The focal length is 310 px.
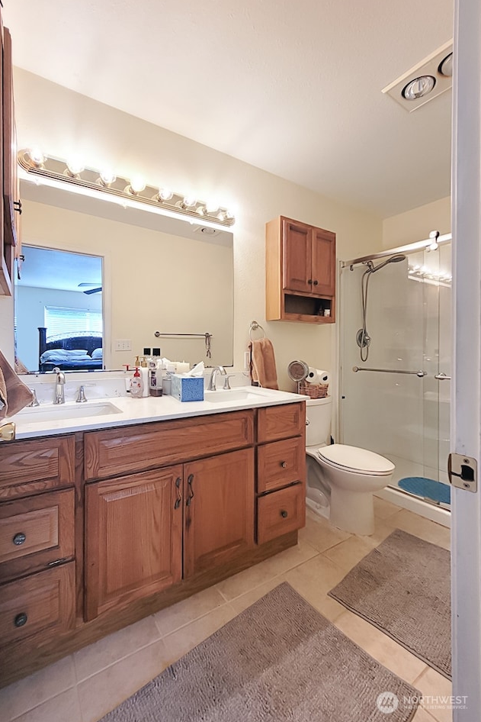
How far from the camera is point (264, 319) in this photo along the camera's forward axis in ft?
7.51

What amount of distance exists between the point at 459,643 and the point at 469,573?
133 millimetres

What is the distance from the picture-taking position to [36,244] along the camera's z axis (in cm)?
151

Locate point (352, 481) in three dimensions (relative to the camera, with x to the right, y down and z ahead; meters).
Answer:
(0.67, 0.72, 1.86)

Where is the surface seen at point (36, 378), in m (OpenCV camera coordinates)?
(-0.97, 0.09, 1.49)

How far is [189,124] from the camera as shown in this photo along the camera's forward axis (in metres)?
1.82

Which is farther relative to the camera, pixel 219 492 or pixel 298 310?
pixel 298 310

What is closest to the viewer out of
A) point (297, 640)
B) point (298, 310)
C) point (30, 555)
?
point (30, 555)

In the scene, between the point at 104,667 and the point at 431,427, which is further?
the point at 431,427

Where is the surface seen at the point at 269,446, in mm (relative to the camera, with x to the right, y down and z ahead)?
(151, 443, 1629)

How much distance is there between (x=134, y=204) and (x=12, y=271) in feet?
2.66

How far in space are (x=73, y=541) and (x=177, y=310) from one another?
125 centimetres

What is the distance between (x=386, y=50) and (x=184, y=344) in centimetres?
170

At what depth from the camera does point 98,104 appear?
1.65 metres

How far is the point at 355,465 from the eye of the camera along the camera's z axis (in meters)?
1.87

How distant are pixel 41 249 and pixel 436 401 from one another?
9.55 ft

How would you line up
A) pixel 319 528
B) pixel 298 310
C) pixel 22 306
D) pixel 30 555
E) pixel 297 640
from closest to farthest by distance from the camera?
pixel 30 555 → pixel 297 640 → pixel 22 306 → pixel 319 528 → pixel 298 310

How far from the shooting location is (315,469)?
223 centimetres

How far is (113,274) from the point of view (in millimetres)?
1688

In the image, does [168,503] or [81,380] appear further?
[81,380]

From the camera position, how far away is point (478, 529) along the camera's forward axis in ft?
1.75

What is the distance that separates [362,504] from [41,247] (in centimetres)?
228

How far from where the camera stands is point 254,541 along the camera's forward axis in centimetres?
160
